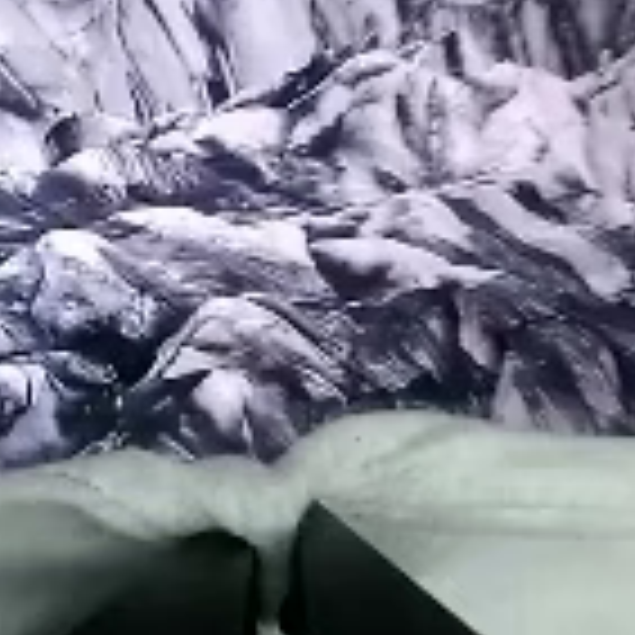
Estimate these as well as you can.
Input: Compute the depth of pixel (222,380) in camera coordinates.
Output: The range from the camera to pixel (222,380) is 39.7 cm.
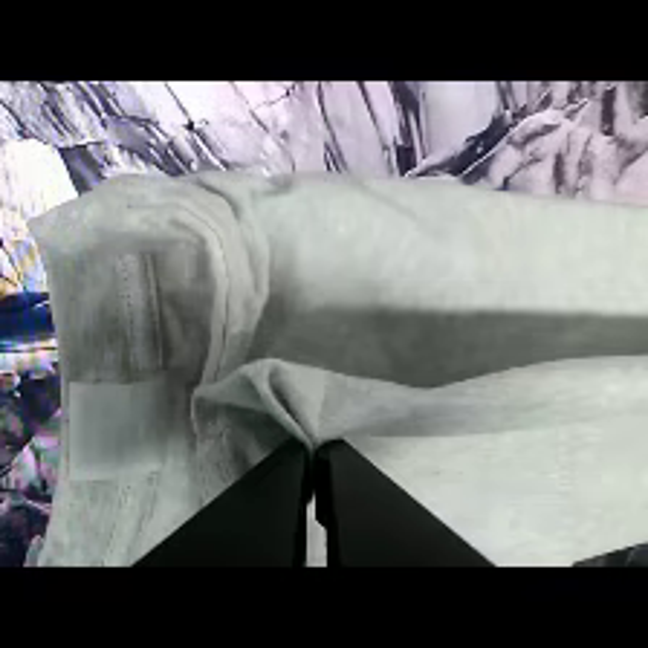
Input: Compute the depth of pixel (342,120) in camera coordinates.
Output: The range from the camera to pixel (342,120) is 25.3 cm.
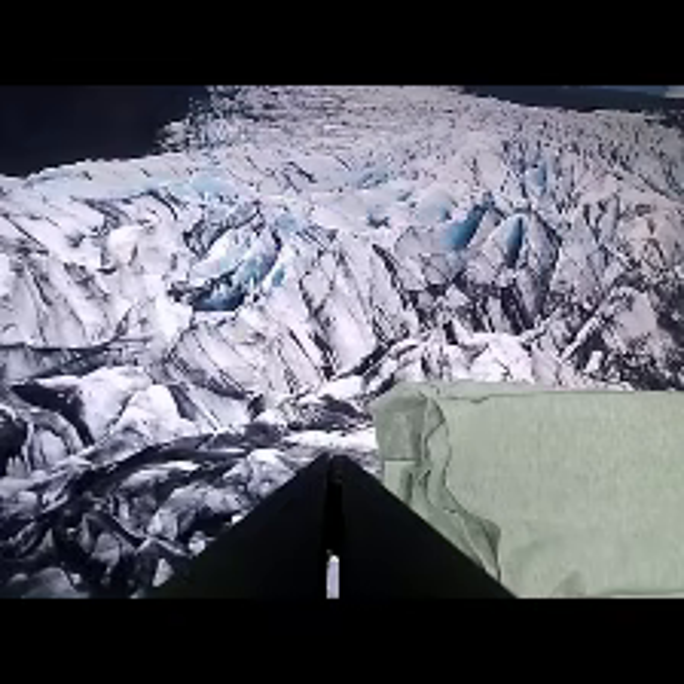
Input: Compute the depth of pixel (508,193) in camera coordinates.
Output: The range from the camera to pixel (508,193) is 67.5 cm.
